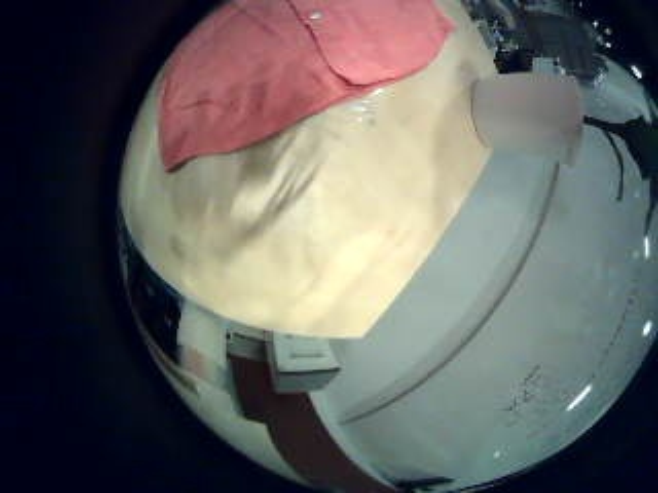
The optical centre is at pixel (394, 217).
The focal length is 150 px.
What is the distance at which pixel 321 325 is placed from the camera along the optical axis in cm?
23.3

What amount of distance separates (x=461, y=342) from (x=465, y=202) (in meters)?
0.694

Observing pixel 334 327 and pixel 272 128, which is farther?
pixel 334 327

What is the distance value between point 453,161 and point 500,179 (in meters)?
0.655

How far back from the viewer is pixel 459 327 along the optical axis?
0.557m

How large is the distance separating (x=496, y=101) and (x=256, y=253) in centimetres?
42.9

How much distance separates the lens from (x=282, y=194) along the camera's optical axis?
0.460ft

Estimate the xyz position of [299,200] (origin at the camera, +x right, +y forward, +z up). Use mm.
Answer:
(-105, 153, 19)

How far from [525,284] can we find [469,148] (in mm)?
596

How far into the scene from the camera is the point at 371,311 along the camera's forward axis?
294 mm

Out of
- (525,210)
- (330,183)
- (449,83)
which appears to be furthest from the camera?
(525,210)

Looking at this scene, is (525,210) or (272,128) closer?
(272,128)

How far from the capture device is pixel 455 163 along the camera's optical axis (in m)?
0.275

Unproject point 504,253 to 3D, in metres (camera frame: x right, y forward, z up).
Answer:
(0.490, 0.585, -0.163)

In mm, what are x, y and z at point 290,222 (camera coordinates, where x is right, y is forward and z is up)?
(-118, 155, -7)

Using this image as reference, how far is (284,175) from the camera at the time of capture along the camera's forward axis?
135mm

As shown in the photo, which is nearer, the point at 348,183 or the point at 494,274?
the point at 348,183

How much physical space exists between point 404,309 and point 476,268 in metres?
0.422

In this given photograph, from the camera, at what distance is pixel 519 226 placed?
587 millimetres

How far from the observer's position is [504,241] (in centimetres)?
60.6

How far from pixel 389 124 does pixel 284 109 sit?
12.2cm

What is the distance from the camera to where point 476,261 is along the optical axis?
0.645 metres

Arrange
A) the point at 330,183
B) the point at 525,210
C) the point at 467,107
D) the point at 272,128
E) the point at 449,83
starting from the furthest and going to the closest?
the point at 525,210 → the point at 467,107 → the point at 449,83 → the point at 330,183 → the point at 272,128
